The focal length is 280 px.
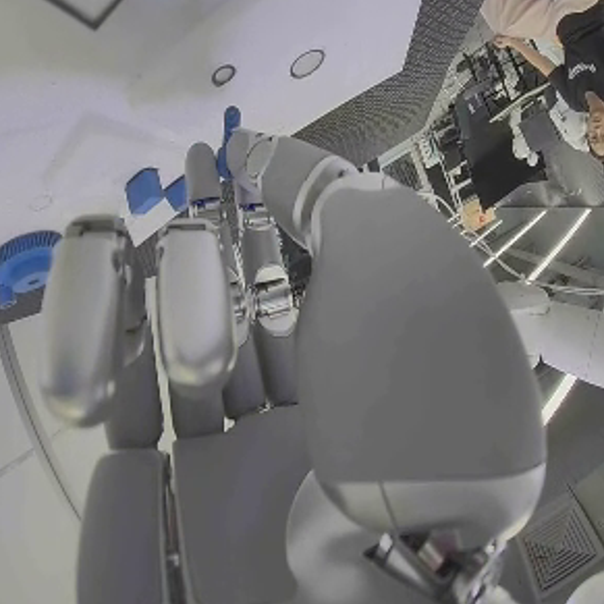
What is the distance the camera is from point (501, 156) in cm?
224.9

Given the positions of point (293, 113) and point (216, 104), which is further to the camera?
point (293, 113)

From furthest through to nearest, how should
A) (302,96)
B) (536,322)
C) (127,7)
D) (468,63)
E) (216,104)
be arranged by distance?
(468,63) > (536,322) > (302,96) > (216,104) > (127,7)

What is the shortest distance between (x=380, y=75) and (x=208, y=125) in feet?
0.49

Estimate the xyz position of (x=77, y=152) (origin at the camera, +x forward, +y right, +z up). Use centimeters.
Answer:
(10.4, -11.3, 5.3)

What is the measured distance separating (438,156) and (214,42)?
333.4 centimetres

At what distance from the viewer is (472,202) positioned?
285.2cm

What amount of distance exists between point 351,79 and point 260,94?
8.2 cm

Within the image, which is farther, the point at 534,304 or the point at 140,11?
the point at 534,304

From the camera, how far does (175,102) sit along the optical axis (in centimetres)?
11.3

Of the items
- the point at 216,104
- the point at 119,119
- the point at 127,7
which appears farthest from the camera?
the point at 216,104

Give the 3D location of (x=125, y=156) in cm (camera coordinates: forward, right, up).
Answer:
(13.0, -10.1, 6.1)

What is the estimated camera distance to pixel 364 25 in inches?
4.90

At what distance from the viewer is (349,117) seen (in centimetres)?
26.3

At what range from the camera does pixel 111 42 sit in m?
0.07

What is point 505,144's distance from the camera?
2194 mm

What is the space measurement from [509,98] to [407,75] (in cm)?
234.8

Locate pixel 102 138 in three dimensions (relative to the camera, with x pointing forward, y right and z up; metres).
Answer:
(0.106, -0.099, 0.059)

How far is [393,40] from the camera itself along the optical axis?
0.500 feet

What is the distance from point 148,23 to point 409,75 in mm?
253

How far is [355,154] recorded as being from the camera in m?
0.43

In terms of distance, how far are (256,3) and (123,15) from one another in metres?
0.05
